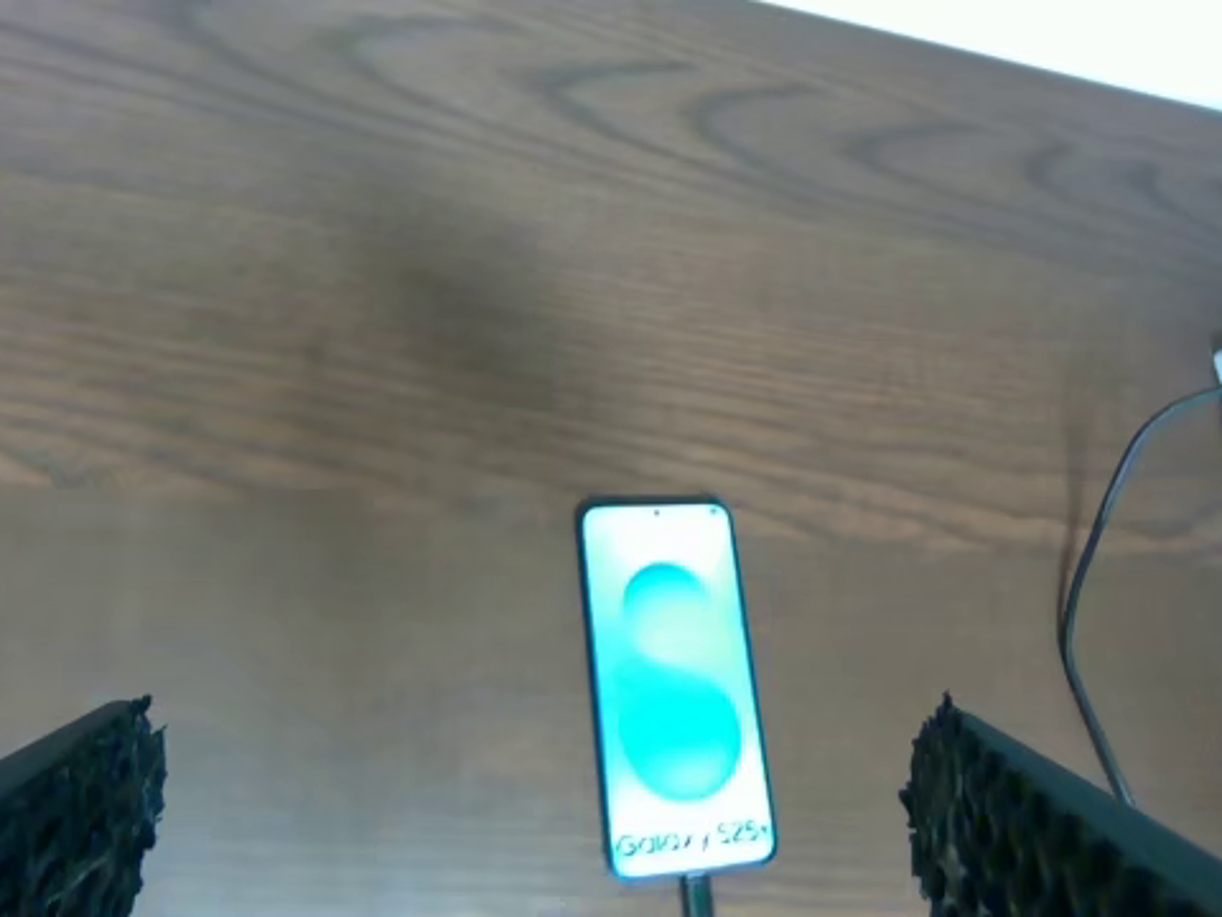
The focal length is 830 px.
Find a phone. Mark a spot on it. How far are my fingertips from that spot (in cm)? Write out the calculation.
Where the fingertips would meet: pixel (535, 752), depth ≈ 9.5 cm
Phone: pixel (686, 803), depth ≈ 34.6 cm
Forward = object depth − fingertip depth = 34.6 − 9.5 = 25.1 cm
Right of the fingertips ≈ 6.1 cm
Down from the fingertips ≈ 11.1 cm
Total distance = √(forward² + right² + down²) = √(25.1² + 6.1² + 11.1²) = 28.1 cm
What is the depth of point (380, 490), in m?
0.362
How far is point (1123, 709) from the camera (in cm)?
42.5
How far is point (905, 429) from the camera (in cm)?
44.6
